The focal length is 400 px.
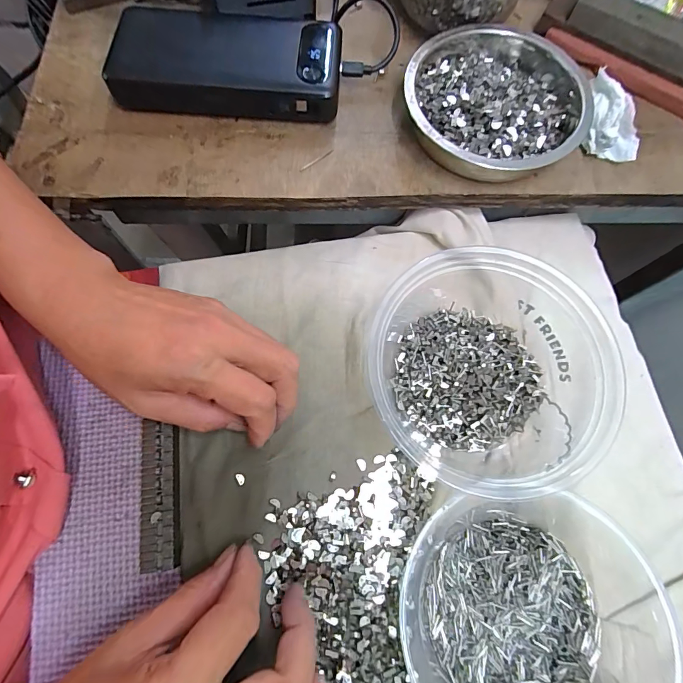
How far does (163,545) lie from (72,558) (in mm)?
53

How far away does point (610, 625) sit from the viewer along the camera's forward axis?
8.74 inches

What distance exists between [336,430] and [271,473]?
1.79 inches

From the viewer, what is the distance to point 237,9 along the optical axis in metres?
0.284

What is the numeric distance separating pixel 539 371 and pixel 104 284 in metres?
0.260

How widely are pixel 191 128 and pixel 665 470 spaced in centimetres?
39.2

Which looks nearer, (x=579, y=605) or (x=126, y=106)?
(x=579, y=605)

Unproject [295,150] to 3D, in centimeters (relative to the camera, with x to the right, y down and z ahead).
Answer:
(-3.2, -13.5, 28.0)

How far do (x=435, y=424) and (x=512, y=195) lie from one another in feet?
0.543

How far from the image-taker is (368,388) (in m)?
0.253

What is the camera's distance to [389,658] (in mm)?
202

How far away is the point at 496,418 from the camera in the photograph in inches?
9.87

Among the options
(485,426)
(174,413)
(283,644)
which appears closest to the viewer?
(283,644)

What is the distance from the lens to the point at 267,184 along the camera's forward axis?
0.268 meters

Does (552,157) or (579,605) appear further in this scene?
(552,157)

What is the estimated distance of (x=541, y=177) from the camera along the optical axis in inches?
10.89

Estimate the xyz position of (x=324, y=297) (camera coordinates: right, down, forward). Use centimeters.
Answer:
(-1.1, -3.0, 27.3)

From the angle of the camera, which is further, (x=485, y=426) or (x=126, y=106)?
(x=126, y=106)

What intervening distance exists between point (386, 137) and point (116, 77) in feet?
0.612

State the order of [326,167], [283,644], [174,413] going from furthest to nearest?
[326,167], [174,413], [283,644]

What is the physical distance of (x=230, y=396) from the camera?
19.0 cm

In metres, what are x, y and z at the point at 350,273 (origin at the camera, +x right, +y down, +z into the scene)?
(0.006, -0.048, 0.281)

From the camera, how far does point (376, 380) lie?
25.4 cm
